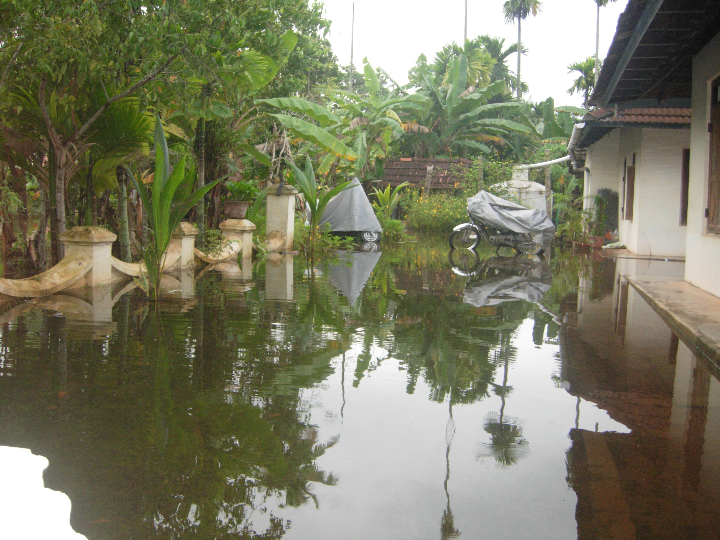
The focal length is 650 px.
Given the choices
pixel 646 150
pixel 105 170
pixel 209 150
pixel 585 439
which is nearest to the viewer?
pixel 585 439

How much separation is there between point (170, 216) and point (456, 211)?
17.3 meters

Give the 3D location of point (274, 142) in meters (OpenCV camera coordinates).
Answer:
(-2.02, -3.01, 15.22)

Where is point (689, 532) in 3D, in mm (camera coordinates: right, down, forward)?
(1300, 1034, 2543)

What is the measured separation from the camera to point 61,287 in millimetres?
7379

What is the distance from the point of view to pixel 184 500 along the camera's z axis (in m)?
2.67

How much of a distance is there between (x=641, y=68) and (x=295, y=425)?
8045 mm

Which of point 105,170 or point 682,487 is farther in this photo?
point 105,170

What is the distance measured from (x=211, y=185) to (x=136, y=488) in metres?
4.81

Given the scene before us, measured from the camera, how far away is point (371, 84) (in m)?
23.0

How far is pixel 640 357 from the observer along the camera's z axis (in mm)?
5473

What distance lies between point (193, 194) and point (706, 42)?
708 cm

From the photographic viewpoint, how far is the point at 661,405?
13.7ft

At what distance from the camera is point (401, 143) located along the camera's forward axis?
30656 millimetres

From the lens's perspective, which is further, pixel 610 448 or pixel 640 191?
pixel 640 191

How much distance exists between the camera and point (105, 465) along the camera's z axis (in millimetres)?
2936

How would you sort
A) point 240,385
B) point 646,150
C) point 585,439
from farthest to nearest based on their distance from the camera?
point 646,150, point 240,385, point 585,439

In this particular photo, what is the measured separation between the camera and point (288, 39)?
10.9m

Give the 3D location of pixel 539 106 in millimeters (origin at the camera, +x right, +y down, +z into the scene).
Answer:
(8909, -8122, 31984)

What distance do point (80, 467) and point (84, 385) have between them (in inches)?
49.9

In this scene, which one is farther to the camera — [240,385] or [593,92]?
[593,92]

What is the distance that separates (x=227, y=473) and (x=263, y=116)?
9.97 meters

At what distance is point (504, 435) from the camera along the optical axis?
3.55m
